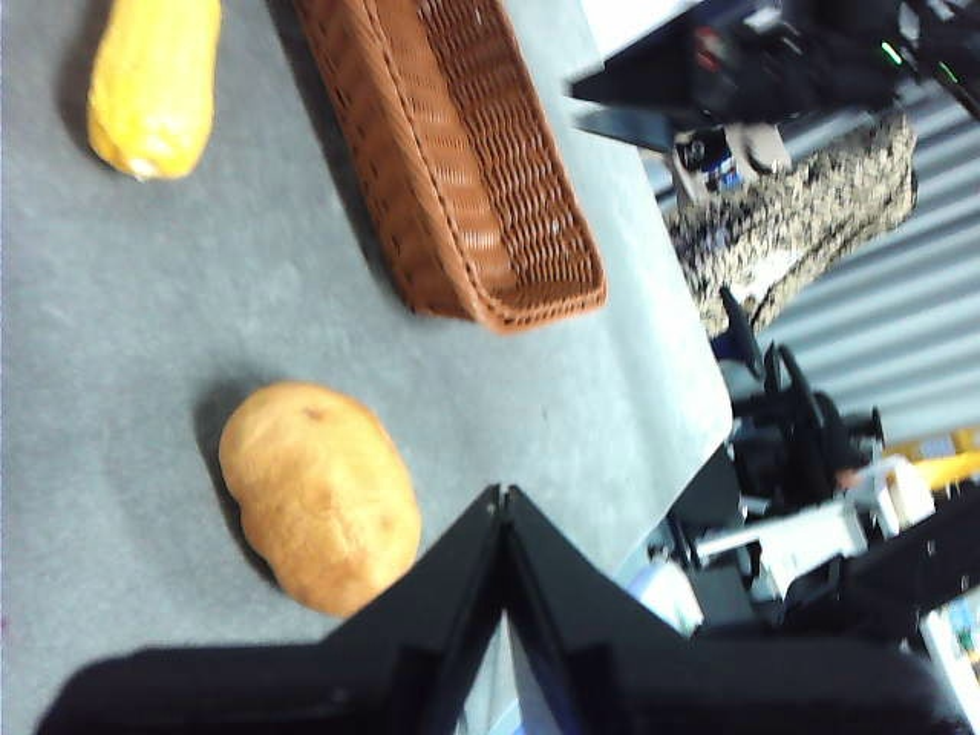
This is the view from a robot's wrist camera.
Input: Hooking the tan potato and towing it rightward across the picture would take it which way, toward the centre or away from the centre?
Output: toward the centre
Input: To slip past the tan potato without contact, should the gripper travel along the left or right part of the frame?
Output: right
